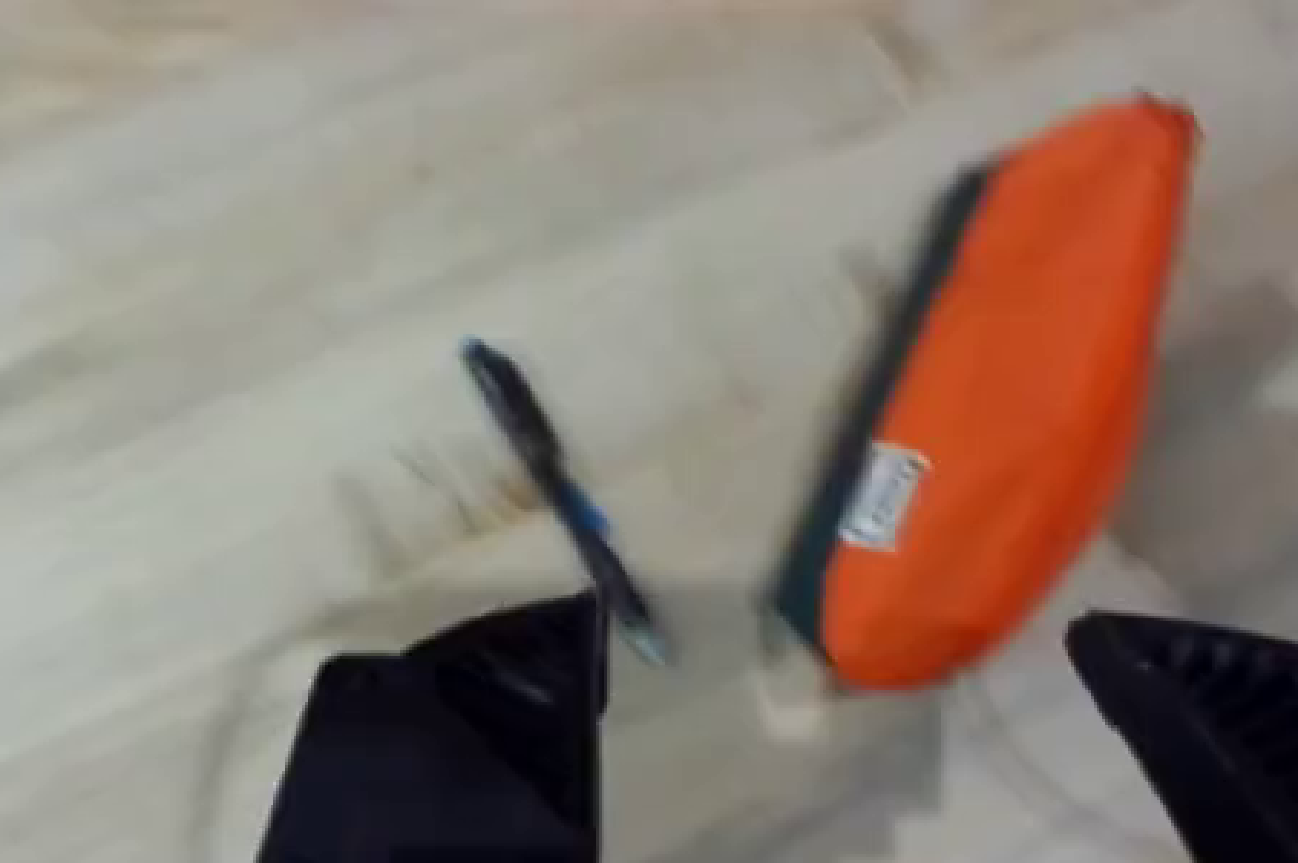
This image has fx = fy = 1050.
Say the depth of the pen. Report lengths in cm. I'd say 39.7 centimeters.
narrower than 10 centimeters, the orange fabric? Yes.
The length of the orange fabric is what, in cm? I'd say 21.5 centimeters.
